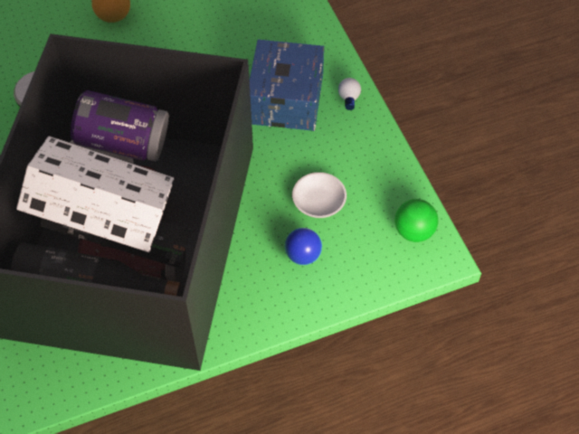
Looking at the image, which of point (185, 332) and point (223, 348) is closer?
point (185, 332)

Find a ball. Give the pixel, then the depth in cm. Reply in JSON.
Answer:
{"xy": [416, 220], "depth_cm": 142.1}

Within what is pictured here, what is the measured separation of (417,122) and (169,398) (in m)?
1.00

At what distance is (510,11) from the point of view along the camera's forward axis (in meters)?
2.78

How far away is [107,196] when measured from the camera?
1.22m

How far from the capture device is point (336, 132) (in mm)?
1586

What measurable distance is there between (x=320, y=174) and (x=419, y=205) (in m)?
0.18

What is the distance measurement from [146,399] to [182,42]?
66.3 centimetres

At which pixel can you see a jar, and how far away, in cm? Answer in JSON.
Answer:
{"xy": [118, 126], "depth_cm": 133.6}

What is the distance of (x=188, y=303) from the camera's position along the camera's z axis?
46.96 inches

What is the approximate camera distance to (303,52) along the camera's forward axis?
1.58 m

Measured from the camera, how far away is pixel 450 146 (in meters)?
2.52

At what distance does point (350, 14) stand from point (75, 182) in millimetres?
1720

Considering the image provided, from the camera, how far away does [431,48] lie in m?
2.70

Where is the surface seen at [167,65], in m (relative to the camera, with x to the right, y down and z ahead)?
(-0.182, -0.226, 1.417)

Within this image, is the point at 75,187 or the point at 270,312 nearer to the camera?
the point at 75,187

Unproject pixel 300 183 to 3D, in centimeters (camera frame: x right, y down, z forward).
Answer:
(1.8, -5.4, 151.2)

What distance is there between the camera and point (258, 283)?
143.5cm

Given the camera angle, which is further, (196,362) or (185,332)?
(196,362)
